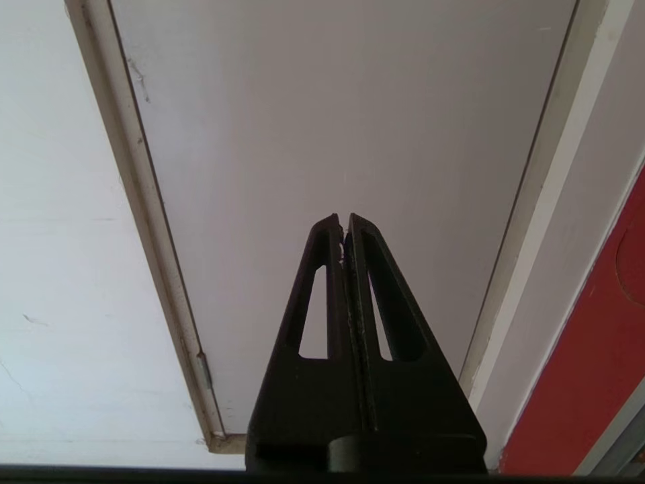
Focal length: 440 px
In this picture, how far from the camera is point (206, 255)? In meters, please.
Roughly 0.665 meters

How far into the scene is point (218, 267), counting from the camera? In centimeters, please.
Roughly 67.9 centimeters

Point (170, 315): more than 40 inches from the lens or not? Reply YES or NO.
NO

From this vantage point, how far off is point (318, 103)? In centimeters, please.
Roughly 53.0 centimeters

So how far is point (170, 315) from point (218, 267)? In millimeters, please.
Roughly 130 millimeters

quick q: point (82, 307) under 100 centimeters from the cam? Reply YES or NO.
YES

